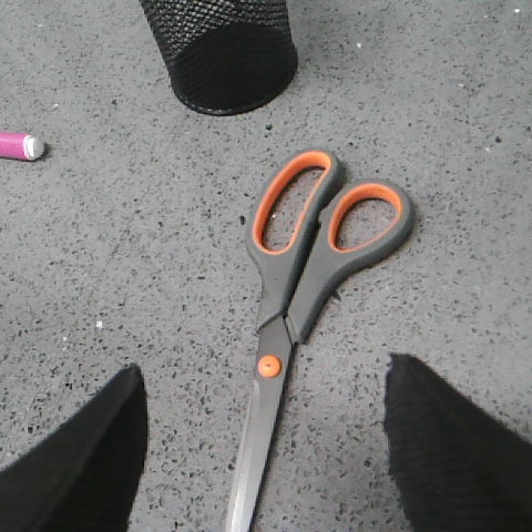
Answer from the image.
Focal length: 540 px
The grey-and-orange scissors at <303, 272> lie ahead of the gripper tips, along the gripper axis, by 14.1 cm.
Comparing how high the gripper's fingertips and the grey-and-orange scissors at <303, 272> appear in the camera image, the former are lower.
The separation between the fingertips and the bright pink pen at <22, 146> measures 28.0 cm.
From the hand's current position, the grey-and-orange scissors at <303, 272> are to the right.
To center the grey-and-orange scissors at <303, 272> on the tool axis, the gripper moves 1.8 cm to the right and 2.8 cm down.
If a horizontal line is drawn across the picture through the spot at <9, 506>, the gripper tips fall above it.
